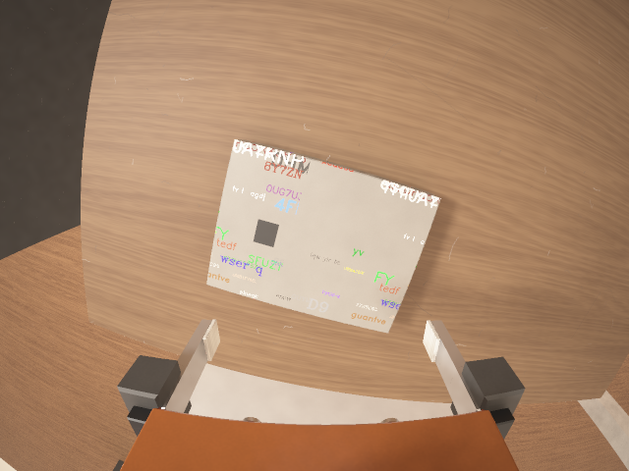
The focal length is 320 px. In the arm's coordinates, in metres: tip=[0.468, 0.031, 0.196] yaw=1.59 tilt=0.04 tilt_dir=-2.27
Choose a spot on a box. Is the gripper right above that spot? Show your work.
Box: at (317, 235)
Going straight down, the gripper lands at: (326, 249)
Error right in the picture ~ -0.006 m
Error up in the picture ~ 0.010 m
Picture right, in the arm's axes = (cos(yaw), sin(yaw)) = (cos(1.59), sin(1.59)) = (-0.019, 1.000)
Picture up, in the arm's axes = (-sin(yaw), cos(yaw)) = (-1.000, -0.019)
Move = error right * picture right + error up * picture up = -0.006 * (-0.019, 1.000) + 0.010 * (-1.000, -0.019) = (-0.010, -0.006) m
Goal = tip + move = (0.468, 0.031) + (-0.010, -0.006) = (0.458, 0.025) m
Length of the move = sqrt((-0.010)**2 + (-0.006)**2) = 0.012 m
Lined up (within 0.02 m)? 0.012 < 0.02, so yes
